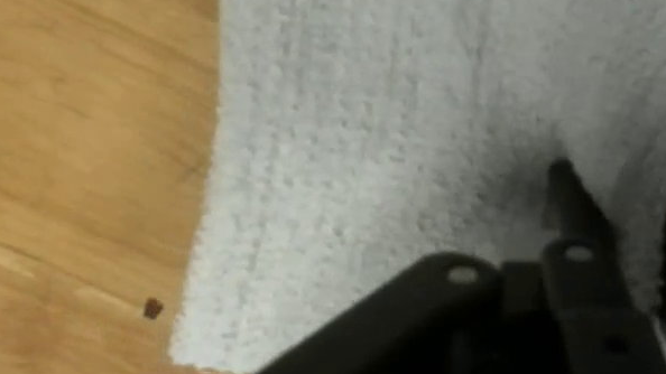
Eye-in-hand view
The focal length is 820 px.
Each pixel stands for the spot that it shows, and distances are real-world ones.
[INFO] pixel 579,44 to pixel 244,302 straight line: 9cm
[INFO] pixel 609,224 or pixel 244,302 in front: Pixel 609,224
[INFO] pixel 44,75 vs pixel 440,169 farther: Pixel 44,75
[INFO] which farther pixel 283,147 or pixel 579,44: Pixel 283,147
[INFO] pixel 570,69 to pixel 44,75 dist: 12cm
